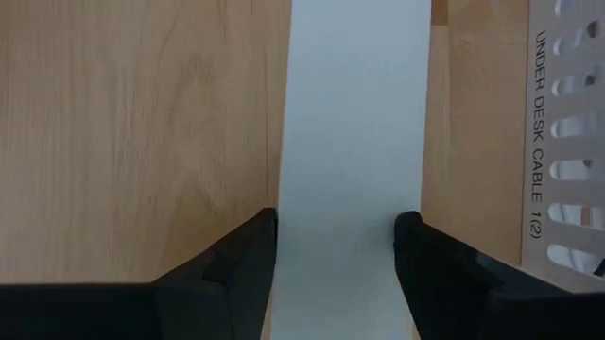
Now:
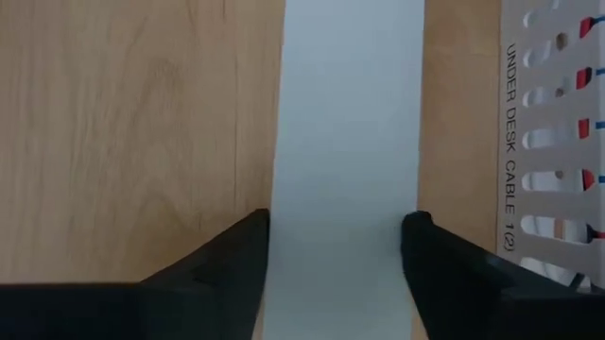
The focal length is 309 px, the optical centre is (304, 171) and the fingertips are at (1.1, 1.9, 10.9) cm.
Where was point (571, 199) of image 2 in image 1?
[598, 187]
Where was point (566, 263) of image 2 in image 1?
[593, 249]
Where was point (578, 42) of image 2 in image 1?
out of view
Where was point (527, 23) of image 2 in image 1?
[558, 9]
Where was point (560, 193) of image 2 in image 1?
[587, 181]
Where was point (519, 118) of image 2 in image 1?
[547, 107]
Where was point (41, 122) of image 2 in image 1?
[84, 121]
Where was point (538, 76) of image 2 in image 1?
[568, 64]
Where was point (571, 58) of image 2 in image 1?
[602, 46]
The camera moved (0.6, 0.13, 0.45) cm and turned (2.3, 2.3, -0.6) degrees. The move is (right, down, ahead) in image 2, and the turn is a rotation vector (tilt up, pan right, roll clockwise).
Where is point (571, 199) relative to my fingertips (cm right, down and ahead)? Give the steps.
Same point in image 1: (598, 187)
Lens distortion: small
With the camera's turn undone = (598, 187) rotated by (-2.3, -2.3, 0.6) degrees = (576, 202)
Parallax in x = 576 − 571 = 5 px, too small to triangulate
Estimated depth ≈ 9.0 cm
Right of the camera = (x − centre x) × depth ÷ focal length = (571 − 304) × 9.0 ÷ 309 = 7.8 cm
Down from the camera = (y − centre y) × depth ÷ focal length = (199 − 171) × 9.0 ÷ 309 = 0.8 cm
Offset = (right, down, depth) − fingertips = (7.8, 0.8, 9.0) − (1.1, 1.9, 10.9) = (6.7, -1.1, -1.9) cm
Would the fingertips close on that exact spot? no
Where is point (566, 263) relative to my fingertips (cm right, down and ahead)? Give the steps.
Same point in image 1: (593, 249)
Lens distortion: small
With the camera's turn undone = (593, 249) rotated by (-2.3, -2.3, 0.6) degrees = (573, 262)
Parallax in x = 573 − 566 = 7 px, too small to triangulate
Estimated depth ≈ 9.0 cm
Right of the camera = (x − centre x) × depth ÷ focal length = (566 − 304) × 9.0 ÷ 309 = 7.6 cm
Down from the camera = (y − centre y) × depth ÷ focal length = (263 − 171) × 9.0 ÷ 309 = 2.7 cm
Offset = (right, down, depth) − fingertips = (7.6, 2.7, 9.0) − (1.1, 1.9, 10.9) = (6.5, 0.8, -1.9) cm
Would the fingertips close on that exact spot? no
